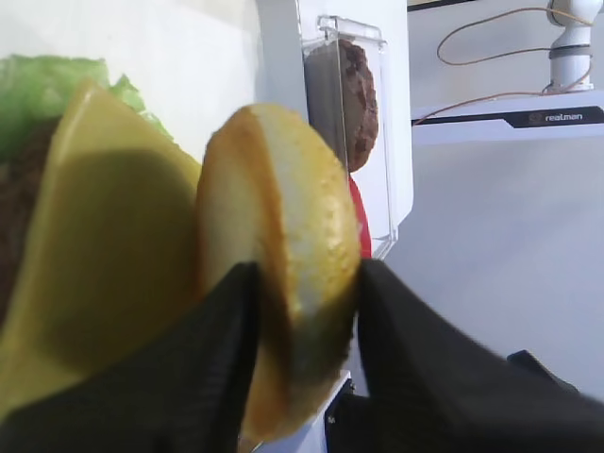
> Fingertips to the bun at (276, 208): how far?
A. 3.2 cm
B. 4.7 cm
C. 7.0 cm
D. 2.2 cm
A
